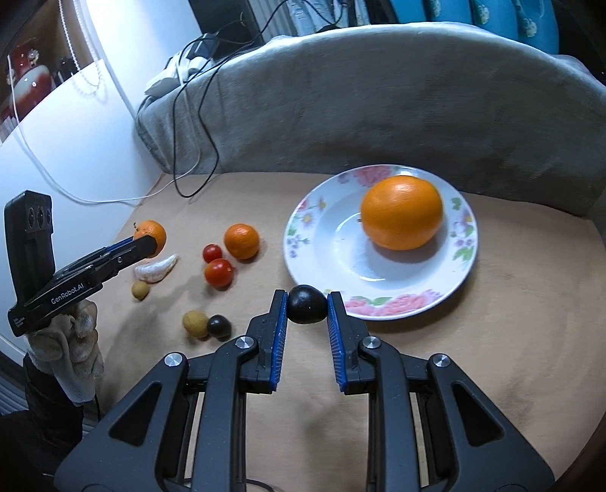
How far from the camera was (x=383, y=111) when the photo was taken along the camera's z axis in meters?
0.212

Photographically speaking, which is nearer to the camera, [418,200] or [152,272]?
[418,200]

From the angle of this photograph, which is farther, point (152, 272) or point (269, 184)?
point (269, 184)

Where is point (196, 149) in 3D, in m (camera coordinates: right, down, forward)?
(-0.211, -0.175, 0.398)

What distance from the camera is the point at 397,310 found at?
0.151 meters

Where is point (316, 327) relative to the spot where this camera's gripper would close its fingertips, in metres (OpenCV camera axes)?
(0.009, 0.039, 0.060)

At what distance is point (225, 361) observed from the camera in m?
0.064

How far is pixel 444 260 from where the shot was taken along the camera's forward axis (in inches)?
6.74

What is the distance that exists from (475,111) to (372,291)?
20.5 centimetres

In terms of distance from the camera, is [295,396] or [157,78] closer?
[295,396]

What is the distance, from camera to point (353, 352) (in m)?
0.073

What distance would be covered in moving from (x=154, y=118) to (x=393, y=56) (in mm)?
440

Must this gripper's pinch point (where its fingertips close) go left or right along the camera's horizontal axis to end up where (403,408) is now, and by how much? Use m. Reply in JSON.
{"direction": "right", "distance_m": 0.024}

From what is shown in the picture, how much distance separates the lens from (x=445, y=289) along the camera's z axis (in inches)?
5.69

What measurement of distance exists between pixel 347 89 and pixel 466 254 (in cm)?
19.8

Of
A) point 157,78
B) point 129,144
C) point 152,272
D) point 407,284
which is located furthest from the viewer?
point 129,144

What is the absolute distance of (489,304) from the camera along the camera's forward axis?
0.477ft

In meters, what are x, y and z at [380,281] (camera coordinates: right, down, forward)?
(0.067, 0.037, 0.195)

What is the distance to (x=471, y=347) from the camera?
13.2 centimetres

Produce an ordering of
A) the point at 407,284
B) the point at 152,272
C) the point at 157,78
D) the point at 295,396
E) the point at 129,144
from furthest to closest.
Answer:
1. the point at 129,144
2. the point at 157,78
3. the point at 152,272
4. the point at 407,284
5. the point at 295,396

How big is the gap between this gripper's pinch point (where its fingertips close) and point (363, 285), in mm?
84

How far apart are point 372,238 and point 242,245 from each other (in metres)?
0.132

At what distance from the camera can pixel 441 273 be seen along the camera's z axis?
0.164 metres

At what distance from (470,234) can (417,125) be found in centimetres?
12.7

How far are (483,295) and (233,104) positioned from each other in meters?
0.371

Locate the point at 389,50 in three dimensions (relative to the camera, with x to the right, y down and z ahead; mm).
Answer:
(80, -176, 153)

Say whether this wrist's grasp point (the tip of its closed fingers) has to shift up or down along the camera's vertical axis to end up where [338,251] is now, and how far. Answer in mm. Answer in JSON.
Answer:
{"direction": "up", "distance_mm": 24}
